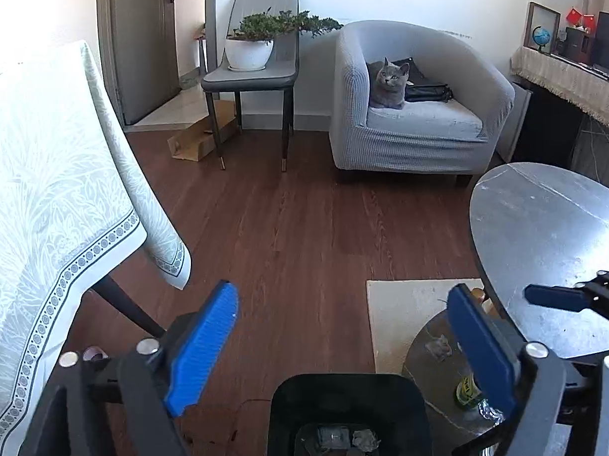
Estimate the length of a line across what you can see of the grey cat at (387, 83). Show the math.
Physical size ≈ 12.4 cm
Edges: (370, 81), (405, 86)
Size in pixels = √((405 - 370)² + (86 - 81)²) = 35 px
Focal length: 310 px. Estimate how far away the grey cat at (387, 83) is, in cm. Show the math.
Distance = focal length × physical size / size in pixels = 310 × 12.4 / 35 = 109.8 cm
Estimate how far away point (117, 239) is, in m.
0.323
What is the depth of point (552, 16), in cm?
125.6
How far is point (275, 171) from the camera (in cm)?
137.4
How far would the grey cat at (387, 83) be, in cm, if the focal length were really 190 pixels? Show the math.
Distance = focal length × physical size / size in pixels = 190 × 12.4 / 35 = 67.3 cm
